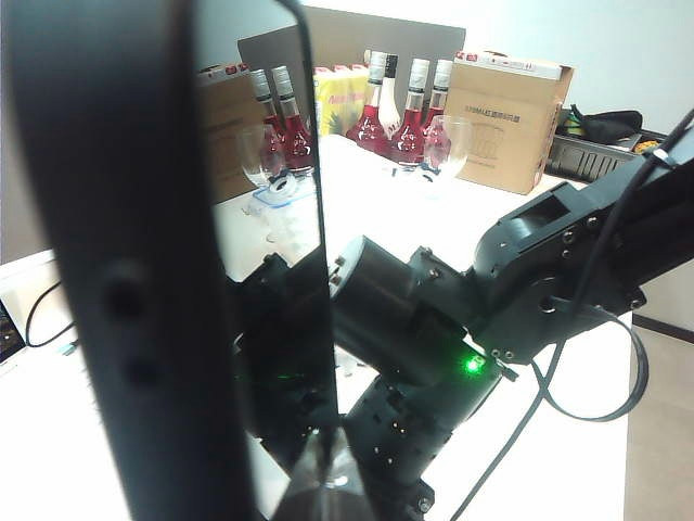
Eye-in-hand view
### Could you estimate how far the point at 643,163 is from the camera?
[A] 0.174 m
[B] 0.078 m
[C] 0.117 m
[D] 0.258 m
[D]

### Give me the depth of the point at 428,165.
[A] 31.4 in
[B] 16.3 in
[A]

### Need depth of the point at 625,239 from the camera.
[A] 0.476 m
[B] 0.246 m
[B]

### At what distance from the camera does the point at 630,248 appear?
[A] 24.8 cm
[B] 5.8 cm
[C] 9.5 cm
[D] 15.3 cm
[A]

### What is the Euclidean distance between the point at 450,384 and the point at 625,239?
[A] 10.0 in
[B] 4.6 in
[B]

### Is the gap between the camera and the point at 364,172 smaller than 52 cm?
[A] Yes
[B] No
[B]

